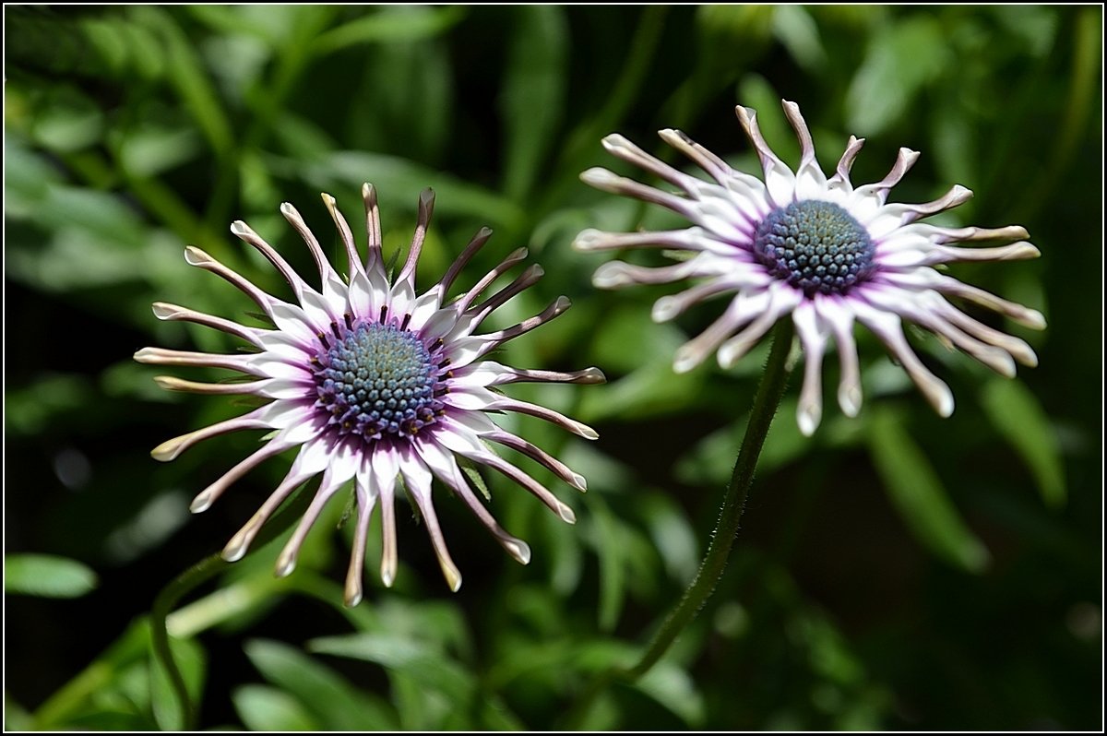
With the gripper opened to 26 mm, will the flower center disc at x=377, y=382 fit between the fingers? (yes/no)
Yes.
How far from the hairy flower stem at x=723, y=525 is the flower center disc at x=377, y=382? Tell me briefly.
Roughly 43 mm in a straight line.
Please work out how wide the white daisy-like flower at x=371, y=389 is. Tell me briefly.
The white daisy-like flower at x=371, y=389: about 53 mm.
